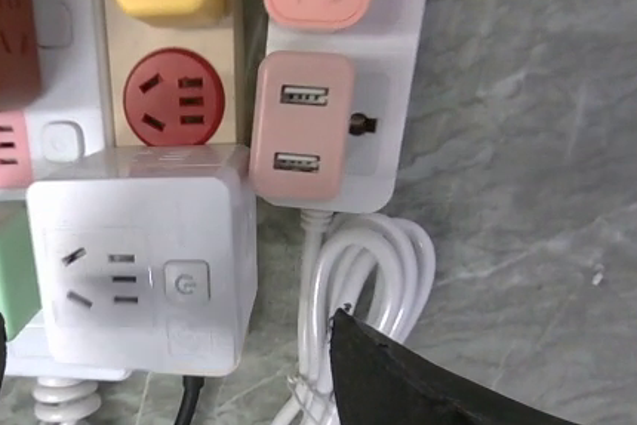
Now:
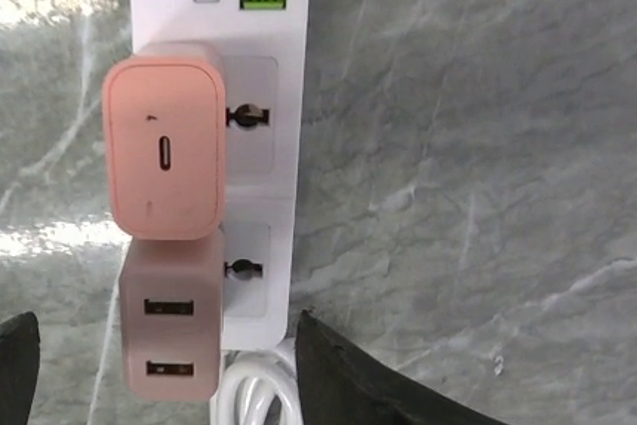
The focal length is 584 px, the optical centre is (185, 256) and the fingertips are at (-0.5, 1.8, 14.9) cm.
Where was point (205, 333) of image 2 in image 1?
[334, 127]
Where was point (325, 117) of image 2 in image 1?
out of view
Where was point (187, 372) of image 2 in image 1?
[312, 168]
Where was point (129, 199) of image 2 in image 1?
out of view
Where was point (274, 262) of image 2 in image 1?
[388, 119]
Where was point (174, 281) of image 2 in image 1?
[312, 69]
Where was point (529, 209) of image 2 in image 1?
out of view
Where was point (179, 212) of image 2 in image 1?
[327, 0]
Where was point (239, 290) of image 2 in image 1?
[351, 146]
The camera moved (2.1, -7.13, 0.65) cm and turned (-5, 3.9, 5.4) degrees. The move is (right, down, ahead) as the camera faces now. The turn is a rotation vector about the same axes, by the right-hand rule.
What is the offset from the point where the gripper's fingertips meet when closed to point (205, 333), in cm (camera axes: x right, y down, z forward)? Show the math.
Match in image 1: (334, 127)
Lens distortion: small
Corrected for the turn = (334, 127) rotated by (5, -3.9, -5.4) degrees = (280, 63)
Shift in y = 63 - 333 = -270 px
Pixels from centre = 63 - 256 = -193 px
Depth = (focal length * move down - pixels from centre * move ahead) / shift = (584 * (-7.13) - (-193) * 0.65) / (-270) = (-4163.92 - (-125.45)) / (-270) = -4038.47 / (-270) = 15.0 cm
Right of the camera = (x - centre x) * depth / focal length = (205 - 185) * 15.0 / 584 = 0.5 cm
Down from the camera = (y - centre y) * depth / focal length = (333 - 256) * 15.0 / 584 = 2.0 cm
Offset = (right, down, depth) - fingertips = (0.5, 2.0, 15.0) - (-0.5, 1.8, 14.9) = (1.0, 0.2, 0.1) cm
Is that point where the fingertips would close? yes
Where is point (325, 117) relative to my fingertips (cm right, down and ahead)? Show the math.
Match in image 1: out of view, so can't triangulate
Depth ≈ 19.7 cm
Right of the camera = (x - centre x) * depth / focal length = (325 - 185) * 19.7 / 584 = 4.7 cm
Down from the camera = (y - centre y) * depth / focal length = (117 - 256) * 19.7 / 584 = -4.7 cm
Offset = (right, down, depth) - fingertips = (4.7, -4.7, 19.7) - (-0.5, 1.8, 14.9) = (5.2, -6.5, 4.8) cm
Is that point where the fingertips would close? no
